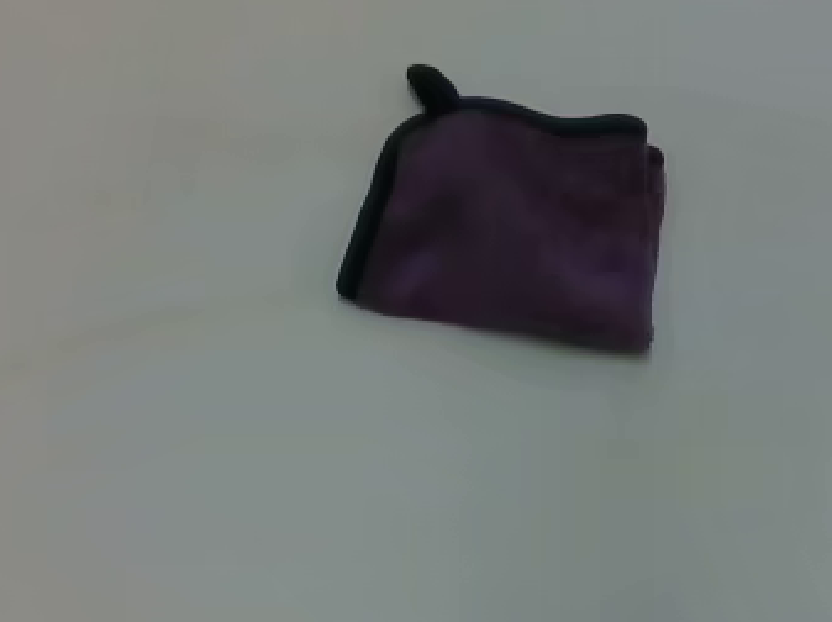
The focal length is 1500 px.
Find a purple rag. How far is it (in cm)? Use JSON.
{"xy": [512, 220], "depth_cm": 59.3}
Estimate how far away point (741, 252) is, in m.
0.617
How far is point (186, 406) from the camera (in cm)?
56.4
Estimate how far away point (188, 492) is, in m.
0.545
